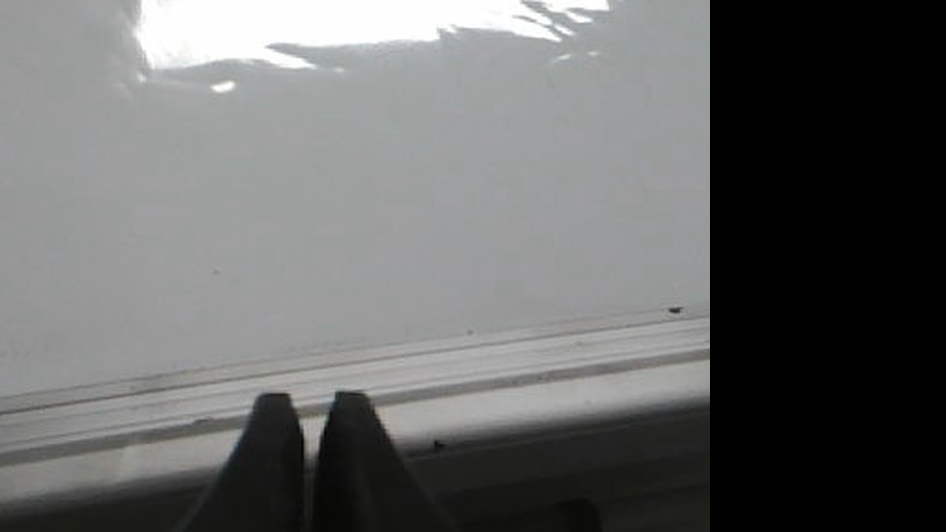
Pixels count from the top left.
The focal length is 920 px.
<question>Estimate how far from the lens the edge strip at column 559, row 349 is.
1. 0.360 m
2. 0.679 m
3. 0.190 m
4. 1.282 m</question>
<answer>3</answer>
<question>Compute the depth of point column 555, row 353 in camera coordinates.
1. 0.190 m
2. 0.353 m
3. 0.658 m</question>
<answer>1</answer>
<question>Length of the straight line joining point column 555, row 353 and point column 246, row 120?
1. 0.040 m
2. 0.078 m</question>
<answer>2</answer>
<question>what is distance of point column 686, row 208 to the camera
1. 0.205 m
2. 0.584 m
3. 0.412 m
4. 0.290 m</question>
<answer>1</answer>
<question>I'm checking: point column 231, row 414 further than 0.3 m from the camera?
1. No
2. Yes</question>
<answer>1</answer>
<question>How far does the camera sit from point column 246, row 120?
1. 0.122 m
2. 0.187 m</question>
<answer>2</answer>
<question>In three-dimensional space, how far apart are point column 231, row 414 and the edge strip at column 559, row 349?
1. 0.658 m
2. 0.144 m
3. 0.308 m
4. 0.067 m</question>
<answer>4</answer>
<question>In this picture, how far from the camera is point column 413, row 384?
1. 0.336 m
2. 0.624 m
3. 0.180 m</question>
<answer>3</answer>
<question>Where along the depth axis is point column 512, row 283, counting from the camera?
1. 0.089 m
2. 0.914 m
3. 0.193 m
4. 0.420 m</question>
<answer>3</answer>
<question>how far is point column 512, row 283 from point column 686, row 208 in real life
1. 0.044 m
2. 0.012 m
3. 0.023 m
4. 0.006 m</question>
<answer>1</answer>
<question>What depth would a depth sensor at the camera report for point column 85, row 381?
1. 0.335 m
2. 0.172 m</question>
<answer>2</answer>
